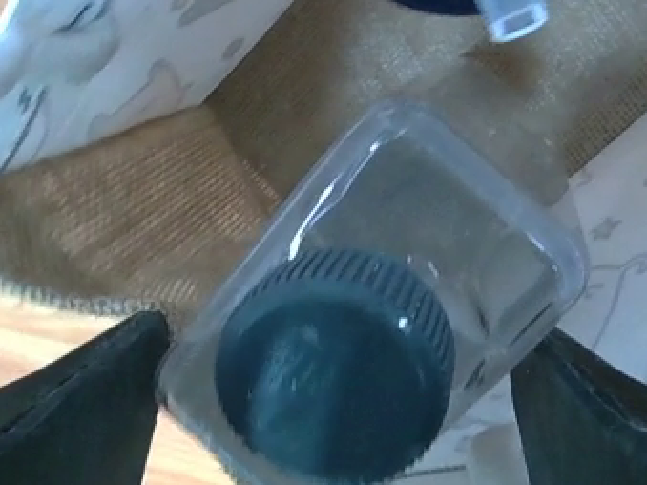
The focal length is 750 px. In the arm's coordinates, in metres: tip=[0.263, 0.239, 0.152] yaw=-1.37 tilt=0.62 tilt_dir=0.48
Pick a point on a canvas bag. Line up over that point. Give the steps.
Canvas bag: at (83, 197)
Going straight down, the gripper lands at: (336, 333)
Gap right in the image ~ -0.069 m
Gap up in the image ~ 0.019 m
Image right, in the arm's axes = (cos(yaw), sin(yaw)) = (cos(-1.37), sin(-1.37)) = (0.199, -0.980)
Image up, in the arm's axes = (-sin(yaw), cos(yaw)) = (0.980, 0.199)
Move = gap right * image right + gap up * image up = -0.069 * (0.199, -0.980) + 0.019 * (0.980, 0.199) = (0.005, 0.071) m
New position = tip + move = (0.263, 0.239) + (0.005, 0.071) = (0.268, 0.310) m
Length of the move = sqrt(0.005**2 + 0.071**2) = 0.071 m
Lined up already (within 0.02 m)? 0.071 >= 0.02, so no
